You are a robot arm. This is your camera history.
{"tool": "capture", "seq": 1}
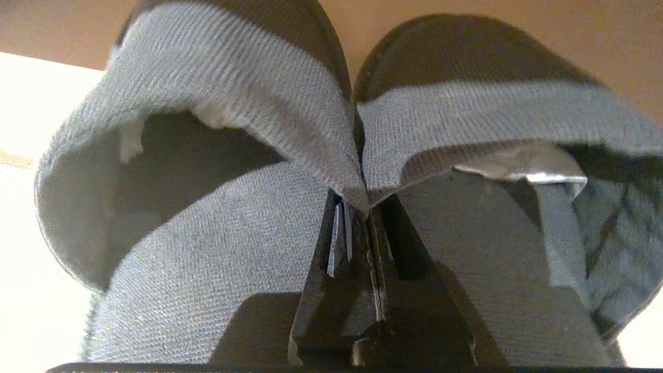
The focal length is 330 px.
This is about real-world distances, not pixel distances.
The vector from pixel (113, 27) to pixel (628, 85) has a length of 29.4 centimetres.
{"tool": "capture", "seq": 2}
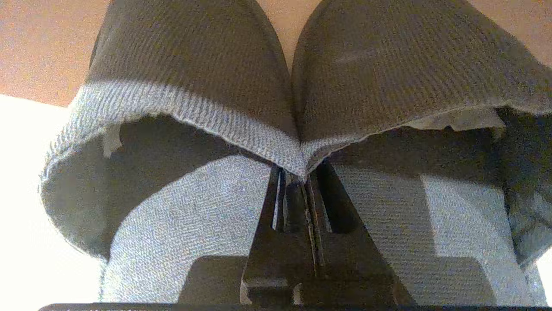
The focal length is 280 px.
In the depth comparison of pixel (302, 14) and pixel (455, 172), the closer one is pixel (455, 172).
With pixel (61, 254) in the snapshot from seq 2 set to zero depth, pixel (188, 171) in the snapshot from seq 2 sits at -3.7 centimetres.
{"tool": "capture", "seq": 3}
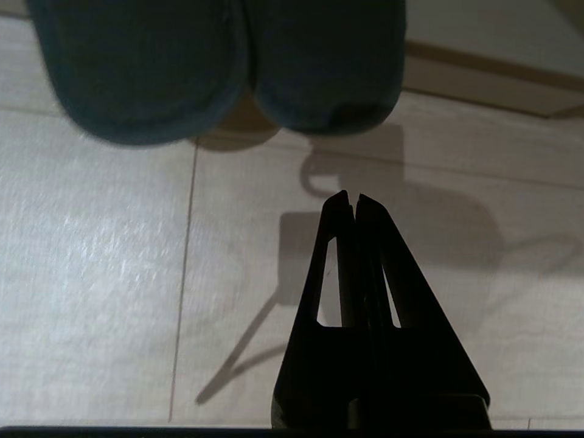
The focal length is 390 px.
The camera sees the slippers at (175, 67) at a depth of 15.4 centimetres.
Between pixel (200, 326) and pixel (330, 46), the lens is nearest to pixel (330, 46).
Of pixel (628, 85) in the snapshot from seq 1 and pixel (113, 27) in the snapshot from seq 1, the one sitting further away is pixel (113, 27) in the snapshot from seq 1.
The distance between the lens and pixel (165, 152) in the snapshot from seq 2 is 14.3 centimetres.
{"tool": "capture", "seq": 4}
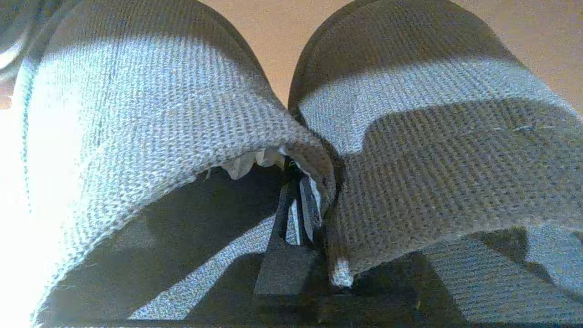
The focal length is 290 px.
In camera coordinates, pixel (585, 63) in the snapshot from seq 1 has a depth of 17.5 centimetres.
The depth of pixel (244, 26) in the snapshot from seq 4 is 26.5 centimetres.
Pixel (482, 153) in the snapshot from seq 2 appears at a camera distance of 14.0 centimetres.
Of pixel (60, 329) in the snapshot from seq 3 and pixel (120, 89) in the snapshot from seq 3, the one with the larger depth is pixel (60, 329) in the snapshot from seq 3.
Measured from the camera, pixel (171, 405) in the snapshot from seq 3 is 25.7 centimetres away.
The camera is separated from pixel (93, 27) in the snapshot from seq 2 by 15.6 centimetres.
